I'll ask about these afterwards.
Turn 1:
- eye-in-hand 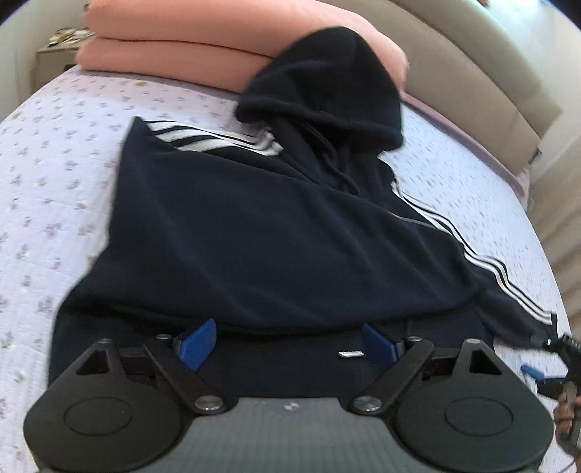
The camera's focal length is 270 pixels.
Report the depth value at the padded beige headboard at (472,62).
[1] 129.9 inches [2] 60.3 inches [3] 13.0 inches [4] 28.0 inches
4
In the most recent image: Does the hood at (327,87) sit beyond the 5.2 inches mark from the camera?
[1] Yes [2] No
1
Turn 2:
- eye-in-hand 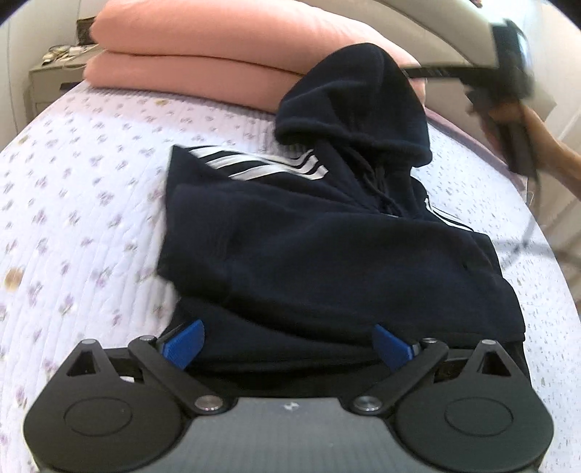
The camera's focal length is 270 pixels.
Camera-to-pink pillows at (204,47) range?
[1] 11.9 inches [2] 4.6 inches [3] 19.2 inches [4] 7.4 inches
1
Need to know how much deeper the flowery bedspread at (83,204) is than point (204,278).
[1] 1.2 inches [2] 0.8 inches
1
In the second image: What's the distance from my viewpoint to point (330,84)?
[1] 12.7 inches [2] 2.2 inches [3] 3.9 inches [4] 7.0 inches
1
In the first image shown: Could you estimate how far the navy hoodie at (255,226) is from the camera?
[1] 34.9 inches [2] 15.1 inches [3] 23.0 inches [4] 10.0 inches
4
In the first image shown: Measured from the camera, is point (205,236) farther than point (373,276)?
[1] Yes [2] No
2
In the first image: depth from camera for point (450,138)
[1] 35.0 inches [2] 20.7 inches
1
